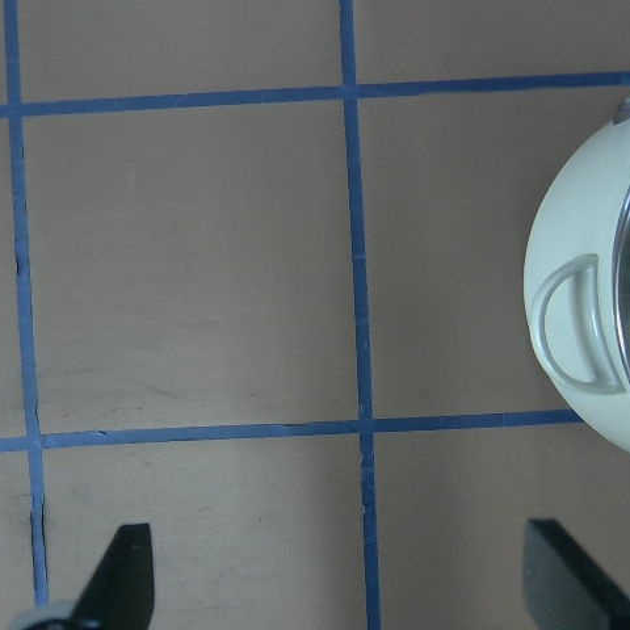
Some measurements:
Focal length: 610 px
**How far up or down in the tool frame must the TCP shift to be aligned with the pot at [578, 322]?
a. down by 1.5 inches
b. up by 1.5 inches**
b. up by 1.5 inches

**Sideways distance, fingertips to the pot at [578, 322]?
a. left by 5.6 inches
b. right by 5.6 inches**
b. right by 5.6 inches

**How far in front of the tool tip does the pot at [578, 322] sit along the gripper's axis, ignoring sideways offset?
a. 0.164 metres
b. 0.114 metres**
a. 0.164 metres

